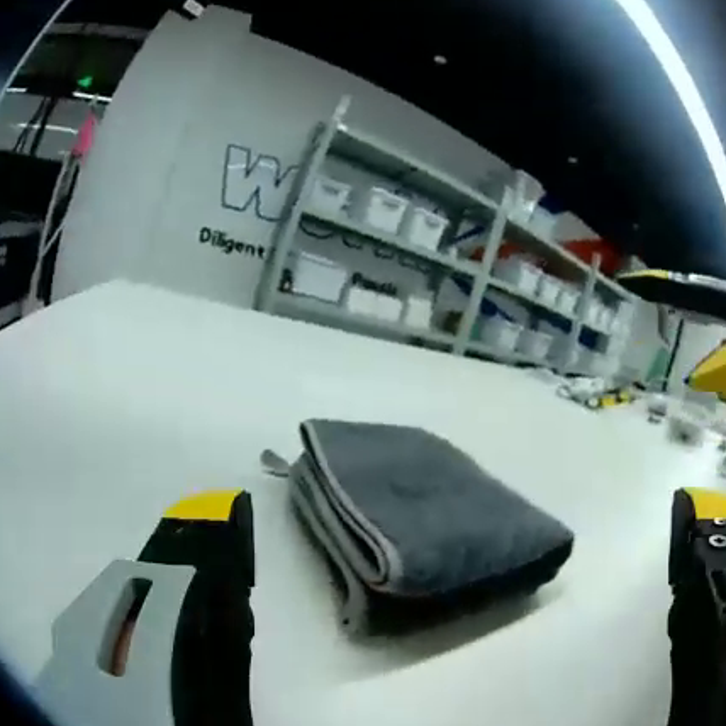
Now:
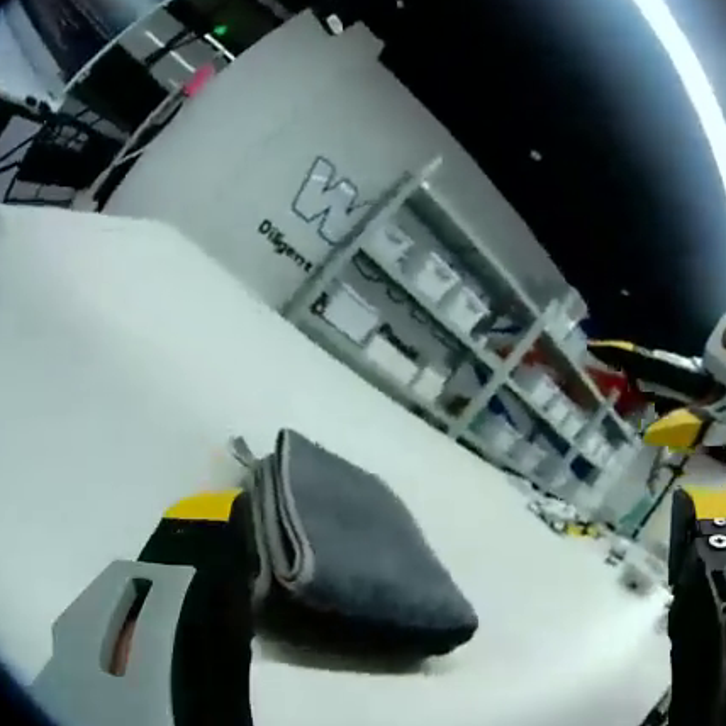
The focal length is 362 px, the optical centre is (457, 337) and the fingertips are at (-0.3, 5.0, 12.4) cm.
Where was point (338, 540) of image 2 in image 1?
[408, 516]
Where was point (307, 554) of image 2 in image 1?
[386, 547]
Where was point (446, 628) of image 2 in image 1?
[545, 554]
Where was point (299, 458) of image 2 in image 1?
[332, 445]
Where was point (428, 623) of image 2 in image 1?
[527, 559]
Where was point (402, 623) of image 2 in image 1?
[503, 572]
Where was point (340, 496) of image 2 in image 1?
[388, 466]
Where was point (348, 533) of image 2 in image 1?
[414, 504]
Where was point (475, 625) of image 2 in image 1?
[571, 538]
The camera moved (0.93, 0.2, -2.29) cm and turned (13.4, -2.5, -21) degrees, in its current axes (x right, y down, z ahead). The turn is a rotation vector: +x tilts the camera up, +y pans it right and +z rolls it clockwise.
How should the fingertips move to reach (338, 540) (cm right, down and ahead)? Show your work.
In image 1: (408, 516)
Lens distortion: too large to triangulate
Depth ≈ 19.8 cm
Right of the camera ≈ -7.7 cm
Down from the camera ≈ 13.1 cm
From the fingertips = (right, down, depth) - fingertips = (-7.7, 13.1, 19.8) - (-0.3, 5.0, 12.4) = (-7.4, 8.1, 7.4) cm
Between the fingers? no
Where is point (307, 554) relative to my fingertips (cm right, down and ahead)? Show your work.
In image 1: (386, 547)
Lens distortion: too large to triangulate
Depth ≈ 16.0 cm
Right of the camera ≈ -8.3 cm
Down from the camera ≈ 12.0 cm
From the fingertips = (right, down, depth) - fingertips = (-8.3, 12.0, 16.0) - (-0.3, 5.0, 12.4) = (-8.0, 7.0, 3.6) cm
Between the fingers? no
